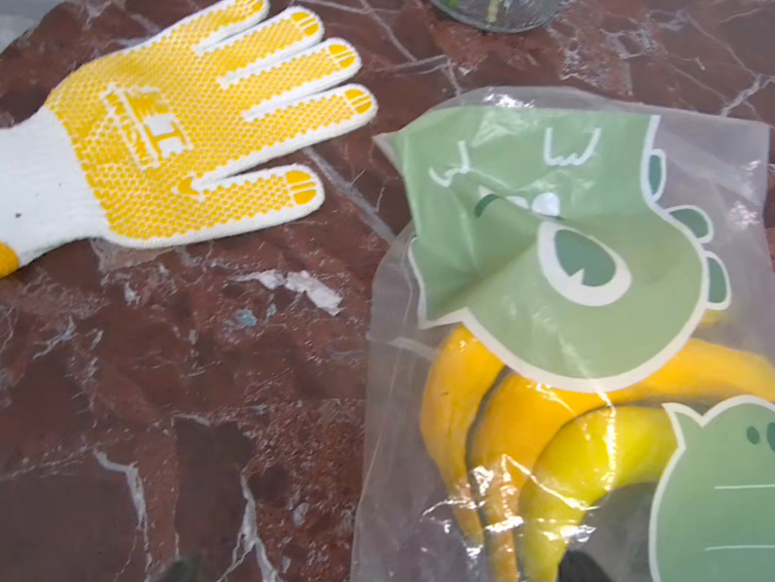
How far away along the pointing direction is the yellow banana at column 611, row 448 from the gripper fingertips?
~3.9 in
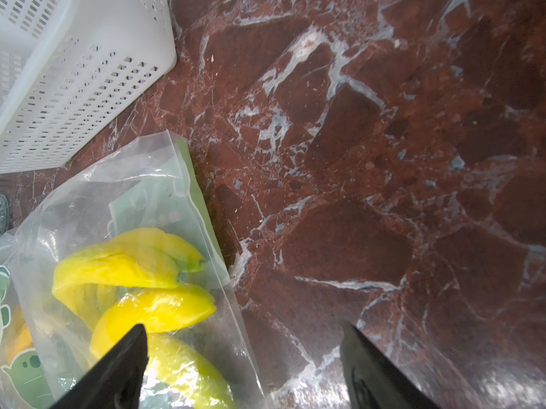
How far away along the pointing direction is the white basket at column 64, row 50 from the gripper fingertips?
~4.9 in
